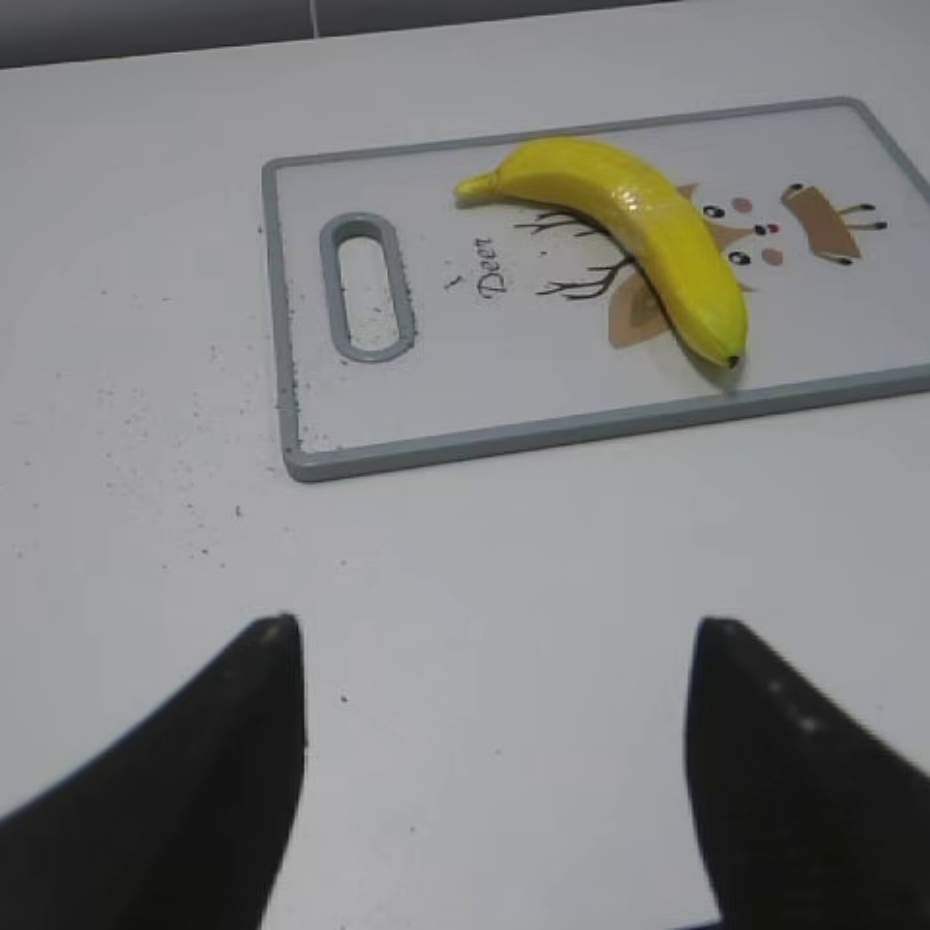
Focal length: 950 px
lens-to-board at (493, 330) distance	0.46 m
